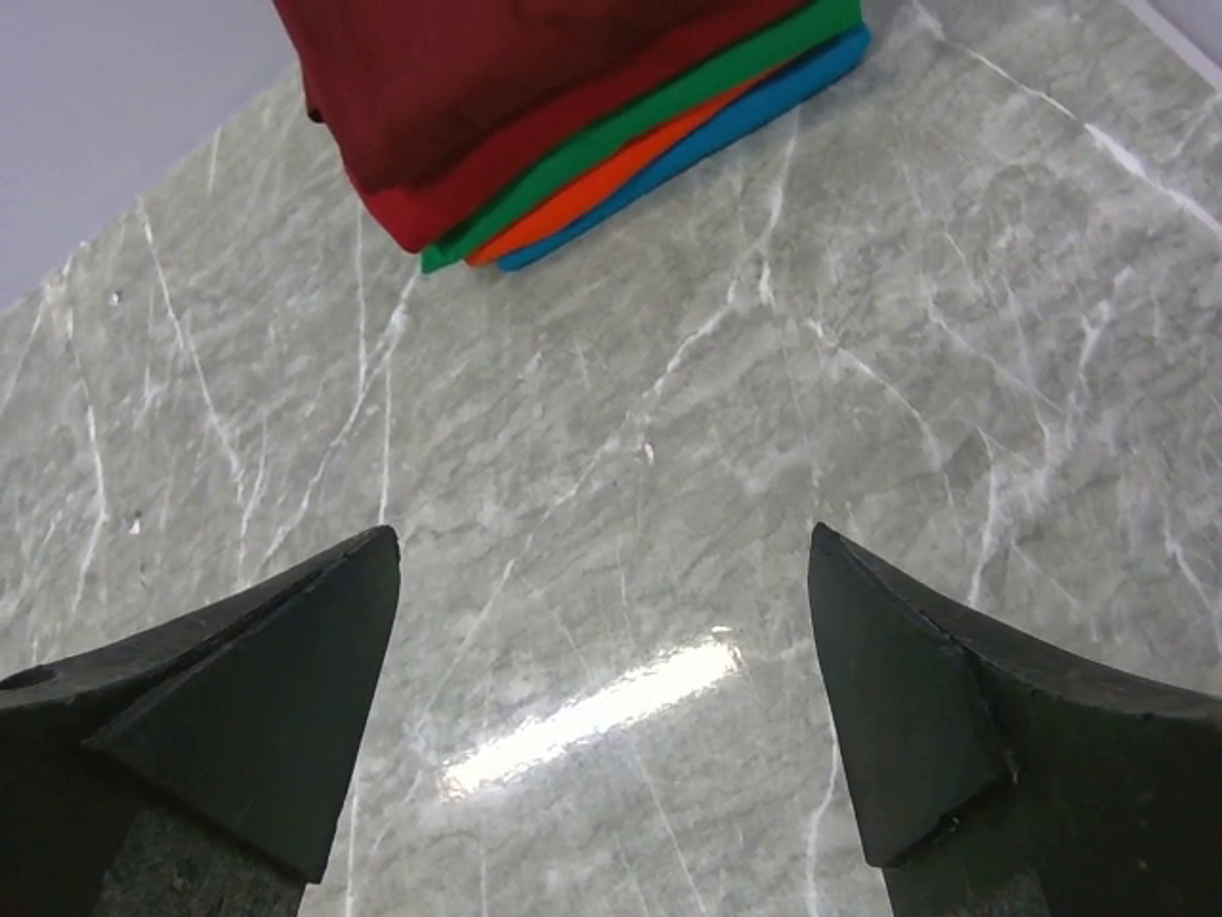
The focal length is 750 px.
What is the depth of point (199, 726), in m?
0.081
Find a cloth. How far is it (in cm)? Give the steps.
Pixel: (825, 65)
Edge pixels: (510, 270), (870, 36)
Span in the image = √((870 − 510)² + (270 − 36)²) = 429 px
True span ≈ 20.4 cm
Depth = focal length × true span / span in the image = 750 × 20.4 / 429 = 35.7 cm
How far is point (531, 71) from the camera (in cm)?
29.1
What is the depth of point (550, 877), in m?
0.307
